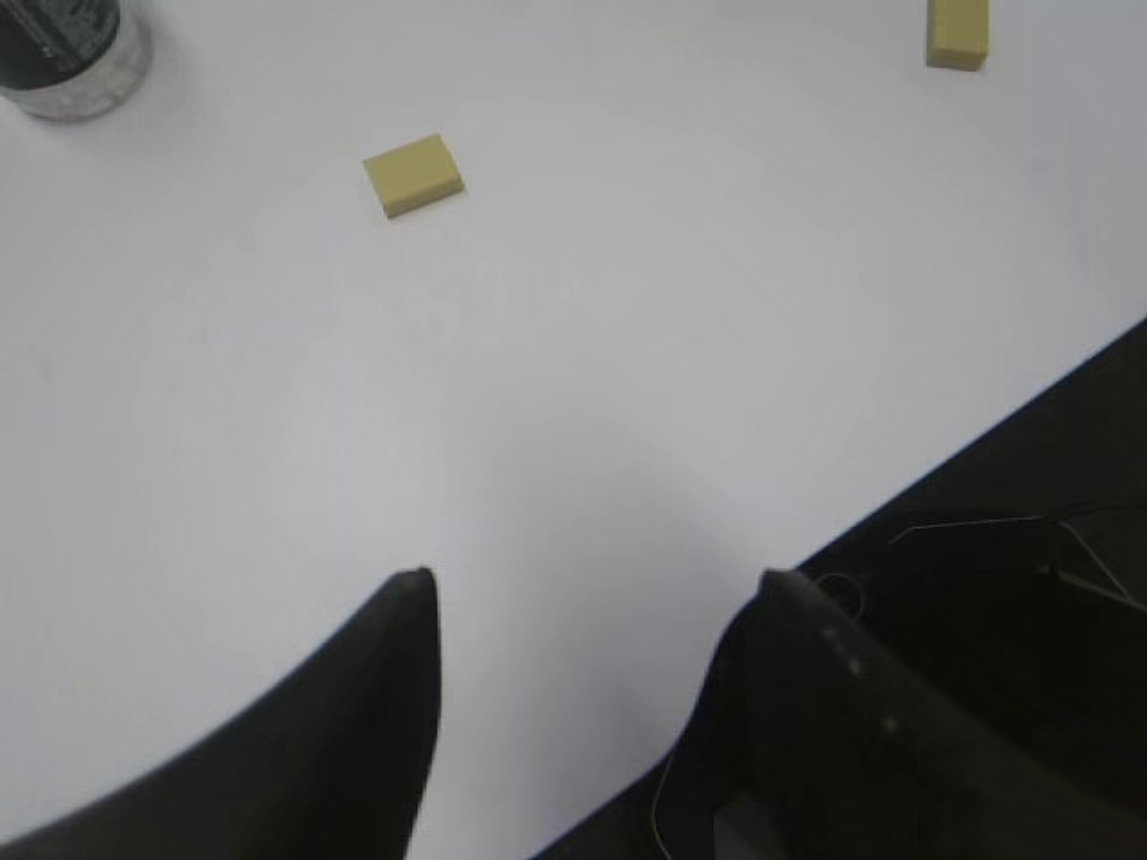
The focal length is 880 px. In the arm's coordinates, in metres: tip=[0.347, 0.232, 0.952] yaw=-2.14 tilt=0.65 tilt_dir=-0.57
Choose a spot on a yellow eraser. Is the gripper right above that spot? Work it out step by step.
Yellow eraser: at (416, 174)
Spot straight below the gripper: (583, 647)
Offset right in the image ≈ -0.064 m
Offset up in the image ≈ 0.173 m
Image right, in the arm's axes = (cos(yaw), sin(yaw)) = (cos(-2.14), sin(-2.14)) = (-0.539, -0.842)
Image up, in the arm's axes = (-sin(yaw), cos(yaw)) = (0.842, -0.539)
Move = offset right · image right + offset up · image up = -0.064 · (-0.539, -0.842) + 0.173 · (0.842, -0.539) = (0.180, -0.039) m
New position = tip + move = (0.347, 0.232) + (0.180, -0.039) = (0.527, 0.193) m
Length of the move = √(0.180² + (-0.039)²) = 0.184 m
Lined up (within 0.02 m)? 0.184 ≥ 0.02, so no
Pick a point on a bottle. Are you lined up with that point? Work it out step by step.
Bottle: at (74, 54)
Spot straight below the gripper: (583, 647)
Offset right in the image ≈ -0.186 m
Offset up in the image ≈ 0.207 m
Image right, in the arm's axes = (cos(yaw), sin(yaw)) = (cos(-2.14), sin(-2.14)) = (-0.539, -0.842)
Image up, in the arm's axes = (-sin(yaw), cos(yaw)) = (0.842, -0.539)
Move = offset right · image right + offset up · image up = -0.186 · (-0.539, -0.842) + 0.207 · (0.842, -0.539) = (0.275, 0.045) m
New position = tip + move = (0.347, 0.232) + (0.275, 0.045) = (0.622, 0.277) m
Length of the move = √(0.275² + 0.045²) = 0.279 m
Lined up (within 0.02 m)? 0.279 ≥ 0.02, so no
